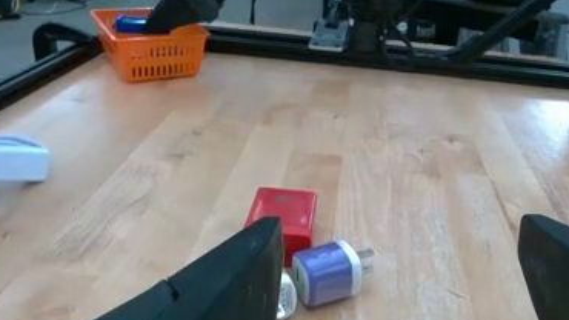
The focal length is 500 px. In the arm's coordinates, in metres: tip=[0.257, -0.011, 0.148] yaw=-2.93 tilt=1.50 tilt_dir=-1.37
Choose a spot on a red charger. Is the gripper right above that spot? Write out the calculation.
Red charger: pixel (285, 203)
Spot straight below the gripper: below the picture
Error right in the picture ≈ -0.046 m
Error up in the picture ≈ 0.207 m
Picture right, in the arm's axes = (cos(yaw), sin(yaw)) = (cos(-2.93), sin(-2.93)) = (-0.978, -0.210)
Picture up, in the arm's axes = (-sin(yaw), cos(yaw)) = (0.210, -0.978)
Move = error right × picture right + error up × picture up = -0.046 × (-0.978, -0.210) + 0.207 × (0.210, -0.978) = (0.088, -0.193) m
New position = tip + move = (0.257, -0.011) + (0.088, -0.193) = (0.345, -0.204) m
Length of the move = √(0.088² + (-0.193)²) = 0.212 m
Lined up (within 0.02 m)? 0.212 ≥ 0.02, so no
